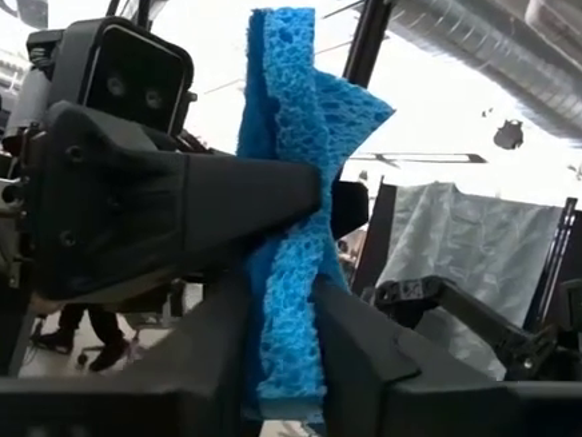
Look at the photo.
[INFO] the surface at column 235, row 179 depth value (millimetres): 108
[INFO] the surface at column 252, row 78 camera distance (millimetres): 110
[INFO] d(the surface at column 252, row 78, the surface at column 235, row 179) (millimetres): 27
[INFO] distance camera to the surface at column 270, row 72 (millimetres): 109
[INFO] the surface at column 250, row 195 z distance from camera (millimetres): 106
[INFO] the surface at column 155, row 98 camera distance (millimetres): 195
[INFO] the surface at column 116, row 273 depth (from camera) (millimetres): 117
